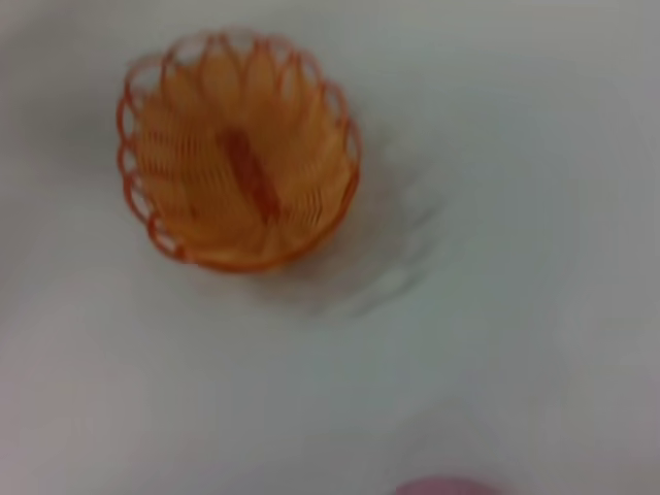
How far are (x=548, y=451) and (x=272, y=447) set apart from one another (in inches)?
5.28

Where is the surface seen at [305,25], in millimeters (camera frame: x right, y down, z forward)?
(-22, -156, 439)

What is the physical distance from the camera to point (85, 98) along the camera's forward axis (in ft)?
1.399

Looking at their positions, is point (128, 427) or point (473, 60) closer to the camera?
point (128, 427)

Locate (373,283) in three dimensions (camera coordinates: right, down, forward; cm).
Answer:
(2.1, 1.9, 35.2)

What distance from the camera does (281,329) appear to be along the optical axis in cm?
34.6

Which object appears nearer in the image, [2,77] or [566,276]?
[566,276]

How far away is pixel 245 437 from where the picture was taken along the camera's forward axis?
1.048 ft

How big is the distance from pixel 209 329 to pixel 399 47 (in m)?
0.226

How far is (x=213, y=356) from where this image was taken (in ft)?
1.123

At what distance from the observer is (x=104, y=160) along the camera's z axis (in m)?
0.406

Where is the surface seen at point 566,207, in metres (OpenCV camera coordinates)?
(0.129, -0.023, 0.352)

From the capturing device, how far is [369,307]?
1.131 feet

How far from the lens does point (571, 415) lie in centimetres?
30.7

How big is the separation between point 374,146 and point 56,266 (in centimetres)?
20.9

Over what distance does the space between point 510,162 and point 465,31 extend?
0.108 metres

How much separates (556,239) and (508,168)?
0.053m

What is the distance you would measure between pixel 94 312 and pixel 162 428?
3.28 inches

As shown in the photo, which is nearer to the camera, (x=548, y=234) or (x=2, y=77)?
(x=548, y=234)

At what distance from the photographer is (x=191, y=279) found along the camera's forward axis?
1.200ft

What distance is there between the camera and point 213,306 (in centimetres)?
35.6
